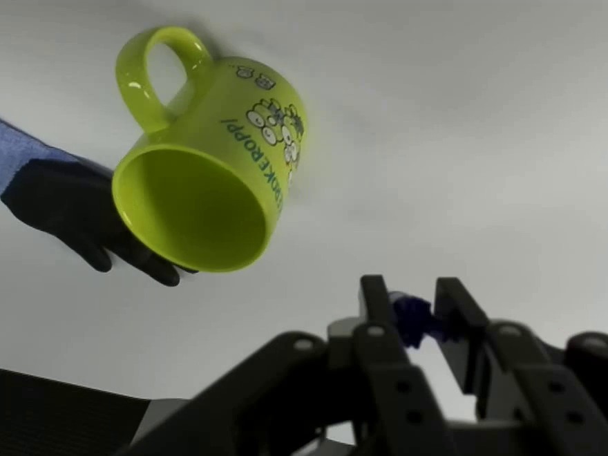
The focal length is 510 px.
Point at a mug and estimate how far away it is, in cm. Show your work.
Position in the image: (202, 178)
Endpoints: (158, 253), (226, 57)
Size in the image = √((226 - 158)² + (253 - 57)²) = 207 px
Real size ≈ 12.3 cm
Depth = focal length · real size / size in the image = 510 · 12.3 / 207 = 30.3 cm
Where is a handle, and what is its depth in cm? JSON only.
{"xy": [150, 112], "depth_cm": 24.7}
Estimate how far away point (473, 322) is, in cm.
13.6
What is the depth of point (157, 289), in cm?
50.1
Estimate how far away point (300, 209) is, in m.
0.39
